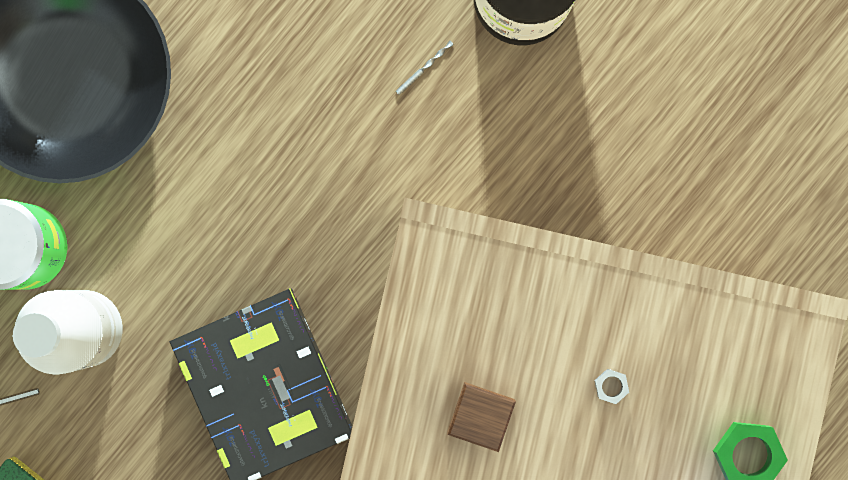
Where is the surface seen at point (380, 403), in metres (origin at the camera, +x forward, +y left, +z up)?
(1.487, 0.027, -0.103)

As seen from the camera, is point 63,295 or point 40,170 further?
point 40,170

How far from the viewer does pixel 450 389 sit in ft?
4.878

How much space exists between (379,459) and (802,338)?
276mm

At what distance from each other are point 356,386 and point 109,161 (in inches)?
10.11

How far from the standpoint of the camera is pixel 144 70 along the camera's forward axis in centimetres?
182.4

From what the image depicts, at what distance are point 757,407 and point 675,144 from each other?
394 millimetres

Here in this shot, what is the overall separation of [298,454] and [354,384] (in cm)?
8.1

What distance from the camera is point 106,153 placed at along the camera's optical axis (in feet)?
5.957

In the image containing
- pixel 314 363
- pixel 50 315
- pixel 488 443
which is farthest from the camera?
pixel 314 363

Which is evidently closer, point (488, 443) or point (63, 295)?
point (488, 443)

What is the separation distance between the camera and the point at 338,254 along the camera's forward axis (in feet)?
6.021

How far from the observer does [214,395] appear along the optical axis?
5.858 ft

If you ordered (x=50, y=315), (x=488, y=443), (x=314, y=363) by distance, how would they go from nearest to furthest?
(x=488, y=443)
(x=50, y=315)
(x=314, y=363)

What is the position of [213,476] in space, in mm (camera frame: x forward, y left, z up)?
(1832, 163, -183)

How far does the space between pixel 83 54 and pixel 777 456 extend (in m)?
0.668

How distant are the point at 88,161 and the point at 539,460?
0.506 metres

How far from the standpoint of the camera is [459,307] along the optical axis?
1.488m

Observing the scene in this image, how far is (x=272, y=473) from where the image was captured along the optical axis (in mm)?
1832

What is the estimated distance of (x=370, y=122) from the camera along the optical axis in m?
1.837

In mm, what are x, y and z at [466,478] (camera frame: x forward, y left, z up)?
(1486, -27, -150)

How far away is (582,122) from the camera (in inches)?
72.33

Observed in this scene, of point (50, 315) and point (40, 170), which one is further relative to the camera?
point (40, 170)
